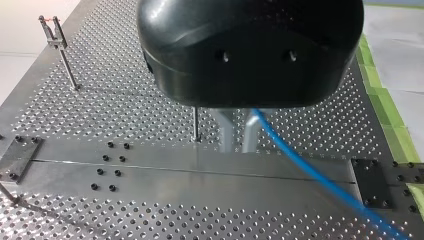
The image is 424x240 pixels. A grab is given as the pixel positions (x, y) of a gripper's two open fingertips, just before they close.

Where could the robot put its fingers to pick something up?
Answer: [[43, 39], [61, 23]]

